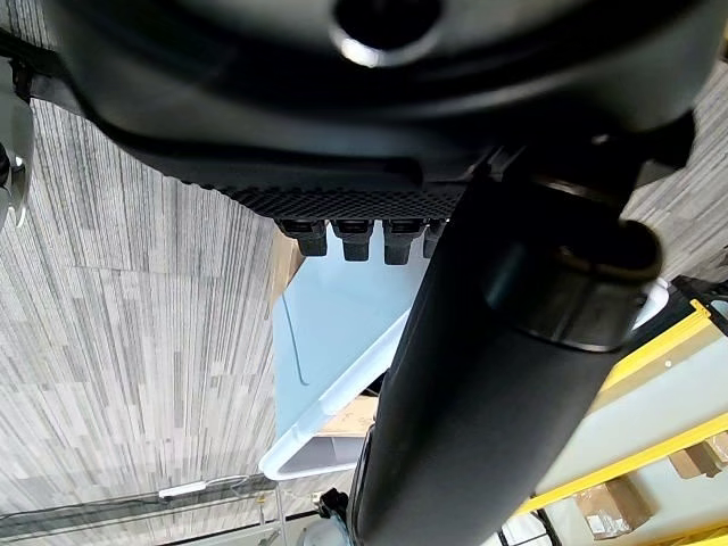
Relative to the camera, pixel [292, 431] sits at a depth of 448 mm.
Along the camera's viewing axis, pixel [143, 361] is 933 mm out.
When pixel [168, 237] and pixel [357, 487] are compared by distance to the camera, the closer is pixel [357, 487].
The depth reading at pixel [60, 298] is 724 mm.
